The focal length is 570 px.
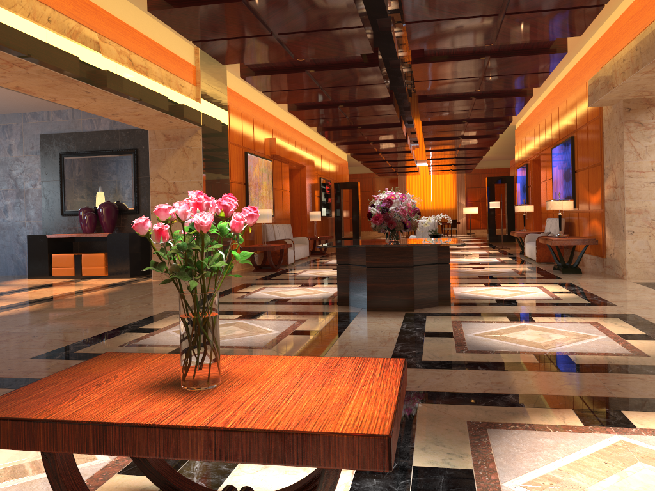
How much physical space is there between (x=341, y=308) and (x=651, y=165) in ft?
17.8

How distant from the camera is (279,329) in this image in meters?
5.36

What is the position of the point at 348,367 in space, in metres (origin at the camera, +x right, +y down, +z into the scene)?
(0.07, 0.48, 1.89)

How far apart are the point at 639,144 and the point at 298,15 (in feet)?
18.5

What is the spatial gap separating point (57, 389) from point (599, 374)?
3.21 m

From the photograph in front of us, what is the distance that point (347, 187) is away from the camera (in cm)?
2255

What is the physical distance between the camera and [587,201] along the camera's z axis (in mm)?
10510

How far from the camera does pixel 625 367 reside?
3.76 meters

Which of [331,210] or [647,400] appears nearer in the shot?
[647,400]

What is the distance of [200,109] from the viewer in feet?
33.2

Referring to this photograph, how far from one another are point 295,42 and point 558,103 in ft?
26.5

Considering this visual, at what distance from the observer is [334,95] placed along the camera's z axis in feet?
33.8

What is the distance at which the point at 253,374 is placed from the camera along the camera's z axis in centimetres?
183

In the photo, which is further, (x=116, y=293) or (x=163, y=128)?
(x=163, y=128)

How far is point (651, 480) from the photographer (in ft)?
7.12

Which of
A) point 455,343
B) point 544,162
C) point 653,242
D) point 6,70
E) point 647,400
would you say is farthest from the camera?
point 544,162

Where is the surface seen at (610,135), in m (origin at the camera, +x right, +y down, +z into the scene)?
(4.59, -1.41, 9.20)

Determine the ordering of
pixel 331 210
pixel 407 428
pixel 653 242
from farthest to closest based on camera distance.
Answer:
pixel 331 210 > pixel 653 242 > pixel 407 428

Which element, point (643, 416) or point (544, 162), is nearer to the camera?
point (643, 416)

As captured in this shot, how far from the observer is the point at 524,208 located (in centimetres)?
1402

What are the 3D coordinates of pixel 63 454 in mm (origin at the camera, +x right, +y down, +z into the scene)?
(-767, 673, 1648)

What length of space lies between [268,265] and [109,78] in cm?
539

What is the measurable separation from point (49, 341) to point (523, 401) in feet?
13.3
